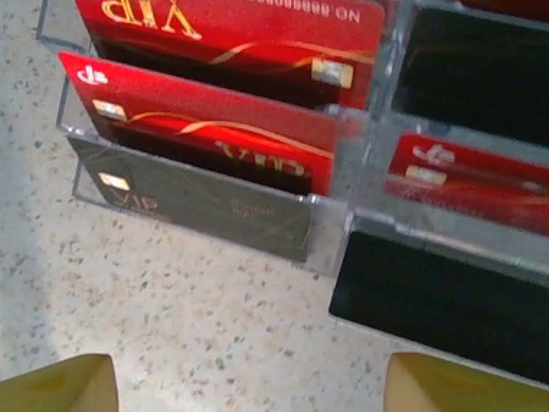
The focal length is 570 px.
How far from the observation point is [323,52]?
142 mm

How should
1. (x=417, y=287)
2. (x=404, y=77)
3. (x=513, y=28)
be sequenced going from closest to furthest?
(x=513, y=28) < (x=404, y=77) < (x=417, y=287)

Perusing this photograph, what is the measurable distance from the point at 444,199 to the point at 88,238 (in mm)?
146

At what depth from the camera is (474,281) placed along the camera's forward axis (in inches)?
7.60

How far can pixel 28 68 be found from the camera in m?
0.239

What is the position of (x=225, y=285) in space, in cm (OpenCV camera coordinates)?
(-2.0, 3.2, 22.9)

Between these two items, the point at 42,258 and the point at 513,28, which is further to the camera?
the point at 42,258

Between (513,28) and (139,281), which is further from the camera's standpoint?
(139,281)

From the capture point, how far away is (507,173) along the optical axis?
0.152 meters

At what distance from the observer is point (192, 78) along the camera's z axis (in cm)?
16.8

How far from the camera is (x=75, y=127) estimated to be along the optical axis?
0.236m

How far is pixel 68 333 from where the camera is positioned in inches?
9.48

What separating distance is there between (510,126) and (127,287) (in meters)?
0.160

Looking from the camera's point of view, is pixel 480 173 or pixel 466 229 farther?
pixel 466 229

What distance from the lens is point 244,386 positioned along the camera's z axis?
229mm

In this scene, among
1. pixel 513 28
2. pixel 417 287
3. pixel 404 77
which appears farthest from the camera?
pixel 417 287

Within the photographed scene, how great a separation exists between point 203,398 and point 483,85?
16.3cm

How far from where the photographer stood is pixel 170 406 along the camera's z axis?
235 millimetres

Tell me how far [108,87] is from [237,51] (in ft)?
0.143

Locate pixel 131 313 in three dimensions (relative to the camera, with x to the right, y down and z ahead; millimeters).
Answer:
(-60, 45, 236)

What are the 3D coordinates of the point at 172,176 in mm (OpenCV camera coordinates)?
(-34, -10, 188)

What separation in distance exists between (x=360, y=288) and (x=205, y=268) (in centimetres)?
7.1

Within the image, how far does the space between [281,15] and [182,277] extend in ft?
0.422
